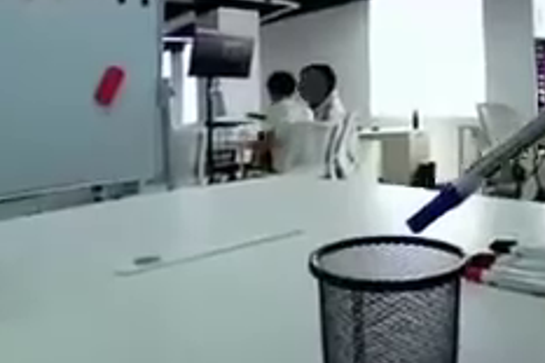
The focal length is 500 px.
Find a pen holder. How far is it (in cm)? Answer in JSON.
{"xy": [389, 286], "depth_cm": 24.1}
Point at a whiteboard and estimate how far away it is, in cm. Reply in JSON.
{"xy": [15, 62], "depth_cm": 108.7}
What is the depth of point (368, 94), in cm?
597.4
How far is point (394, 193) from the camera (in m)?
1.10
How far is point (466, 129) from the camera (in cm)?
521.8
